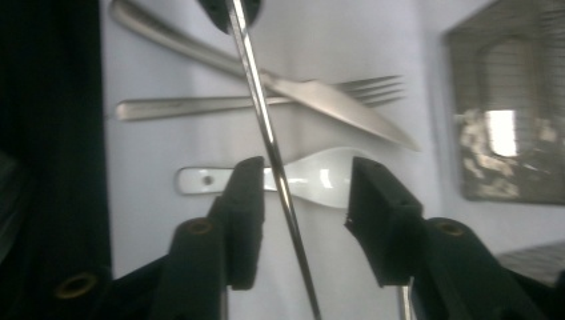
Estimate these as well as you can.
what is distance of point 373,27 to the camera
[cm] Roughly is fine.
24 centimeters.
how about point 375,104, is it farther than 9.7 centimeters from the camera
Yes.
Depth reading at point 380,20? [cm] Roughly is fine.
Looks like 24 centimeters.
In this image, which is closer: point 373,34 or point 387,216?
Point 387,216, it seems.
Tell me how far into the scene point 363,18 sits, measured from the camera. [cm] Roughly is fine.
23 centimeters from the camera.
